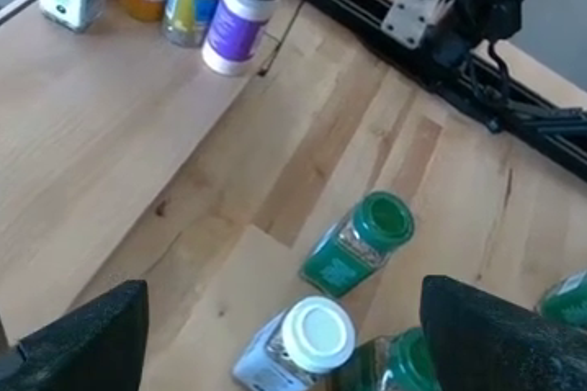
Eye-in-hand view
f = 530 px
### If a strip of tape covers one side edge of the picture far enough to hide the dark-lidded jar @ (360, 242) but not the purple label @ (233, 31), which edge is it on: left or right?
right

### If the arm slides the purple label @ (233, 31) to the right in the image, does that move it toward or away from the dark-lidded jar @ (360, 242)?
toward

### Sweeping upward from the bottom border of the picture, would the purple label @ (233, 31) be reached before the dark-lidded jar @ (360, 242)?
no

